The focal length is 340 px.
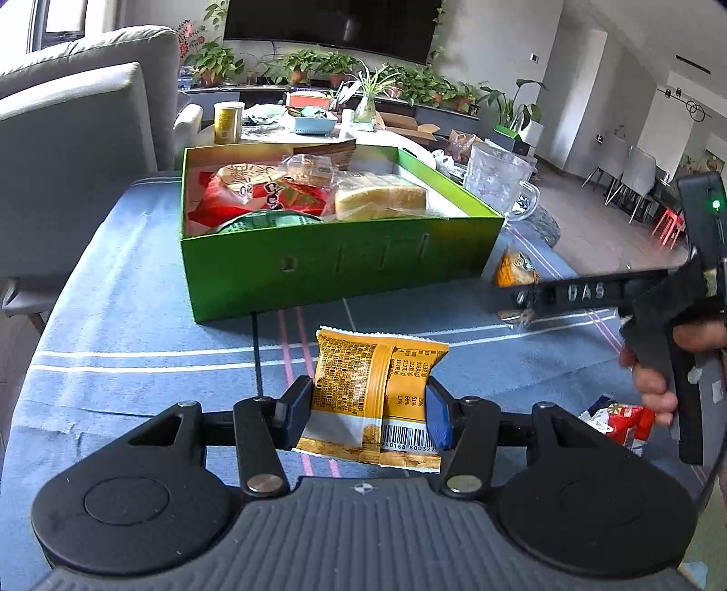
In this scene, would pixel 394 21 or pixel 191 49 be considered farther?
pixel 394 21

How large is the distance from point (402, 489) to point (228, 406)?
15.0 cm

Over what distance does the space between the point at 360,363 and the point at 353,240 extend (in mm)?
123

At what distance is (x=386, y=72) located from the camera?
217.1 cm

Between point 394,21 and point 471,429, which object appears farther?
point 394,21

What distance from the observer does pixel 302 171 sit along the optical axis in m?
0.266

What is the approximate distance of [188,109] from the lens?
0.773 metres

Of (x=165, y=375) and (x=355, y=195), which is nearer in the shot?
(x=165, y=375)

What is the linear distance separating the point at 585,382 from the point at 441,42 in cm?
297.3

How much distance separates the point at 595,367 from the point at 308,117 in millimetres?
1065

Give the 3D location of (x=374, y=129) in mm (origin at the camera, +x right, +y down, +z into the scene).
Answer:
(43, -657, 1171)

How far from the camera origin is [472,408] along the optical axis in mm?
92

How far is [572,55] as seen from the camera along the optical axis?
103.03 inches

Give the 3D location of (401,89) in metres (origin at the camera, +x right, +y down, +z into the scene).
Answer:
(0.300, -1.638, 2.224)

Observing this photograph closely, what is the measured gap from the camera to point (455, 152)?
245.9cm

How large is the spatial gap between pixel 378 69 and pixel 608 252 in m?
2.256

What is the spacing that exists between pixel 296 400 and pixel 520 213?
399 millimetres

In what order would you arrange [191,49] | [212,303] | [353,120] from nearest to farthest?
1. [212,303]
2. [353,120]
3. [191,49]

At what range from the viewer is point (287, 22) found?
1718mm

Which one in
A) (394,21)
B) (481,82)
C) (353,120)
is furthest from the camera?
(481,82)

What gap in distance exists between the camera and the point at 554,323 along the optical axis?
0.297 metres

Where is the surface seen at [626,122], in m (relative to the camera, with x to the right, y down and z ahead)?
(3.727, -2.560, 3.181)

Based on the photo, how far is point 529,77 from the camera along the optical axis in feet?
8.391
